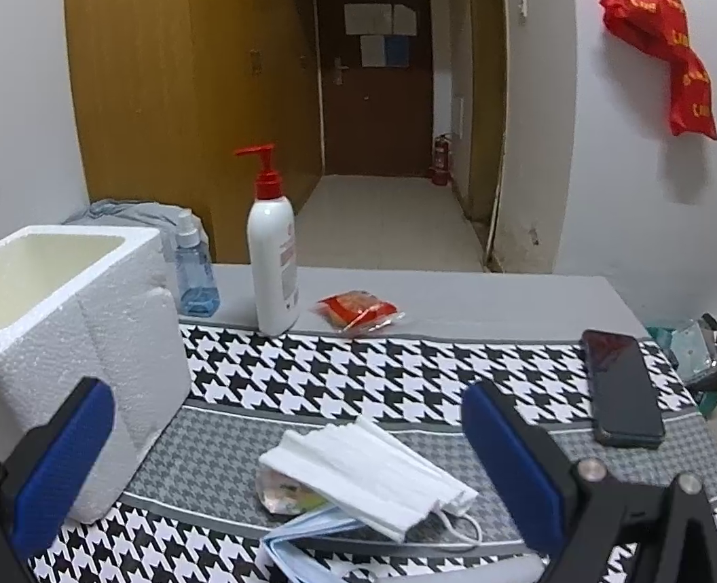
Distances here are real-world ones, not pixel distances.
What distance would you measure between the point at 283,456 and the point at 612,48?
141.3 cm

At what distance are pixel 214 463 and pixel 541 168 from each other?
61.17 inches

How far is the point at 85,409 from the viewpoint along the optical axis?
83mm

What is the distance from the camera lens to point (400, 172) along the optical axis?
152.63 inches

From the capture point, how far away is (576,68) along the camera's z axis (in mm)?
1040

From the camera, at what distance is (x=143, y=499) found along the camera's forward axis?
25.5 cm

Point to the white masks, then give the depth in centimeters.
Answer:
[368, 467], 24.5 centimeters

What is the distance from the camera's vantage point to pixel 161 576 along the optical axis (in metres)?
0.203

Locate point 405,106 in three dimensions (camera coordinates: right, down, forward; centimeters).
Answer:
(48.2, -168.1, 356.1)

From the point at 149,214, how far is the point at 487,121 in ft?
7.158

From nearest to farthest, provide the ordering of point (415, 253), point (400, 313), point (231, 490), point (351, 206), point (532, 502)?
point (532, 502)
point (231, 490)
point (400, 313)
point (415, 253)
point (351, 206)

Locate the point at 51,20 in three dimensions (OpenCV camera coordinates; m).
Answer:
(-1.138, -1.050, 1.014)

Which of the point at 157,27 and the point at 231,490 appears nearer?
the point at 231,490

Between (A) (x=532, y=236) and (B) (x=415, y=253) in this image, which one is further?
(B) (x=415, y=253)

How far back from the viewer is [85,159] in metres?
1.403

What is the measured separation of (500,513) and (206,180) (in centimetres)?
147.1

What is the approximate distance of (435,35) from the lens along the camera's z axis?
320.3cm

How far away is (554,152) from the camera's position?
4.340ft
